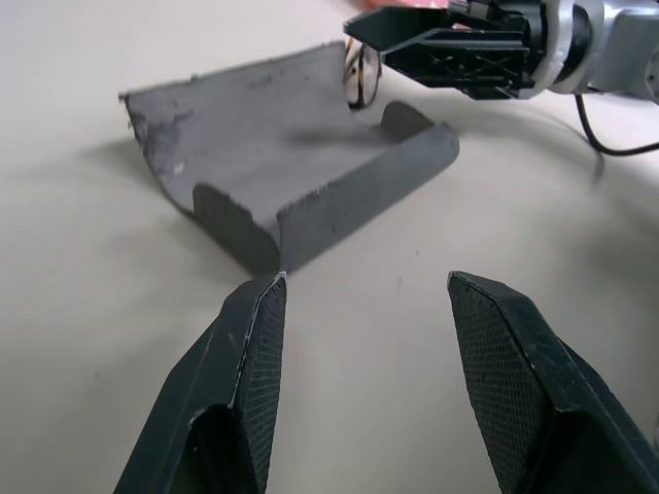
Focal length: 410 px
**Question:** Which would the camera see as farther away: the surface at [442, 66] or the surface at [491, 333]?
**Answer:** The surface at [442, 66].

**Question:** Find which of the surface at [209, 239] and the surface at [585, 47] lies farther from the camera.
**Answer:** The surface at [585, 47].

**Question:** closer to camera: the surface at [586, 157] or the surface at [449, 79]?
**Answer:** The surface at [449, 79].

